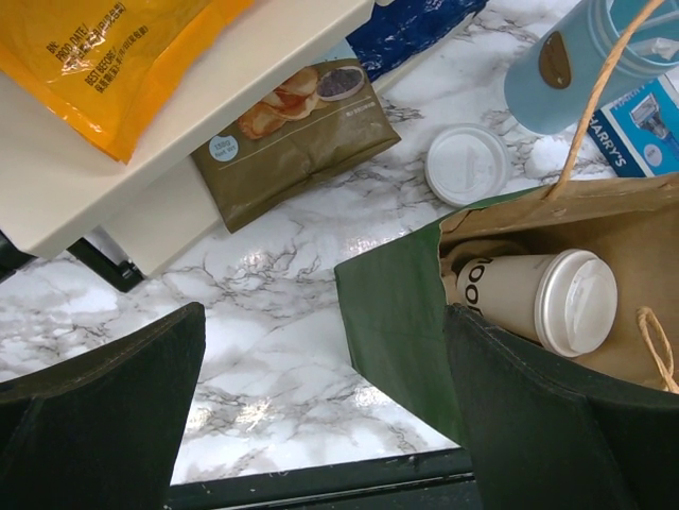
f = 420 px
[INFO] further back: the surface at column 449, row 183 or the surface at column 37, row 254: the surface at column 449, row 183
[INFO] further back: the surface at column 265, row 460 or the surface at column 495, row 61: the surface at column 495, row 61
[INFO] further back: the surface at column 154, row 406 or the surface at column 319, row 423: the surface at column 319, row 423
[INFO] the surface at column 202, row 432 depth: 0.410 m
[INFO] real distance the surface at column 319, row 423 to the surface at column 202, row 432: 0.118 m
